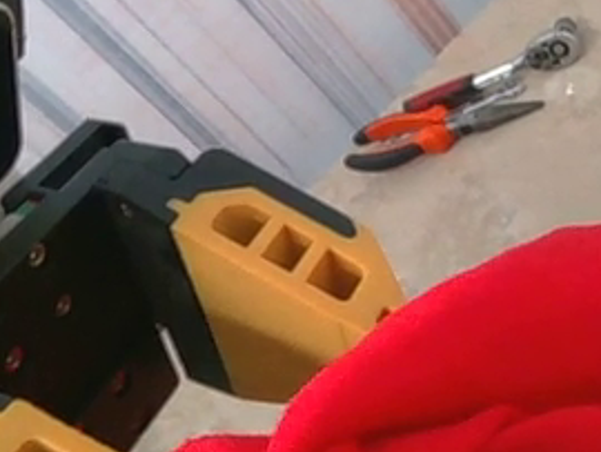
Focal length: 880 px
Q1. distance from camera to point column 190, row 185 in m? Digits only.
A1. 0.195

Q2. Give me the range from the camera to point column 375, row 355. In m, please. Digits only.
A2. 0.095

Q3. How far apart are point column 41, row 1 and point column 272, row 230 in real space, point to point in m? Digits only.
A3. 0.577

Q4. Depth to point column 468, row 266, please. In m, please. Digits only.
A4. 0.569

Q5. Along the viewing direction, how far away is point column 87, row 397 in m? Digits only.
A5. 0.204

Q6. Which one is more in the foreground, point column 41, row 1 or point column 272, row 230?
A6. point column 272, row 230

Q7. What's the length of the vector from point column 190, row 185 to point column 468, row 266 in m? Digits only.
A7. 0.398

